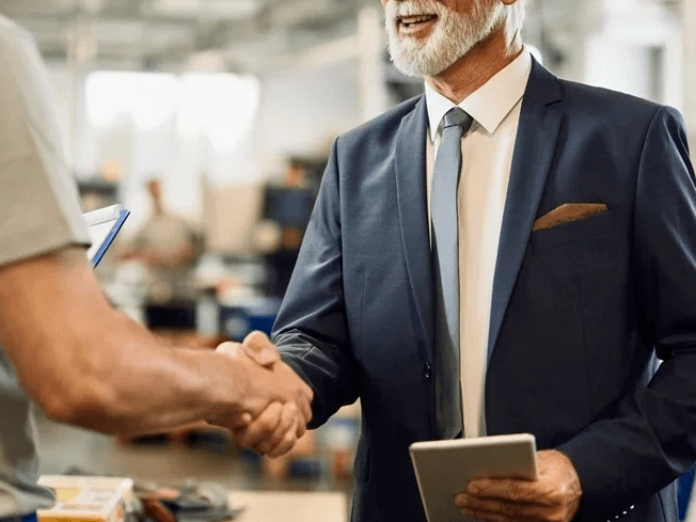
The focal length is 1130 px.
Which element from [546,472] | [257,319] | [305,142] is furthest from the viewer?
[305,142]

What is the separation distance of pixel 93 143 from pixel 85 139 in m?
0.37

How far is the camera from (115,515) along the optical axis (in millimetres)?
2118

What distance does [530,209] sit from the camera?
165 centimetres

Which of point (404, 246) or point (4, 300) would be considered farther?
point (404, 246)

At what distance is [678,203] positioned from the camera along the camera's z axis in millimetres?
1618

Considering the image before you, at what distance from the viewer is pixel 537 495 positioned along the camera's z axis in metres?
1.49

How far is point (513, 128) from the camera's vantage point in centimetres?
179

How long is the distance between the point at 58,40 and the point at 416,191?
1750 cm

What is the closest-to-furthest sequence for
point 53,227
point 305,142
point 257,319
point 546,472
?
point 53,227 → point 546,472 → point 257,319 → point 305,142

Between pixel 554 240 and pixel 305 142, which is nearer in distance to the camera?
pixel 554 240

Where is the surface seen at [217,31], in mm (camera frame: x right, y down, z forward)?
(-1633, -2866, 14047)

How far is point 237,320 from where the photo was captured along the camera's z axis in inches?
388

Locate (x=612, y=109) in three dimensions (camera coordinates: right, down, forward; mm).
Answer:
(389, -224, 1692)

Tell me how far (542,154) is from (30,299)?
3.03 ft

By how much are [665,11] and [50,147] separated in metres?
11.7

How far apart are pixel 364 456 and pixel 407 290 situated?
27 centimetres

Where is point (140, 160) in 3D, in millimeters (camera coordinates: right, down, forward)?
(-3625, -1751, 19626)

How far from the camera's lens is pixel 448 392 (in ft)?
5.59

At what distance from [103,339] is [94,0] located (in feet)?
46.1

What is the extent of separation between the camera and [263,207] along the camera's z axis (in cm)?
1036

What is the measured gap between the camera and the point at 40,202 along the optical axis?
3.18ft

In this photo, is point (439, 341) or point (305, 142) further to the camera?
point (305, 142)
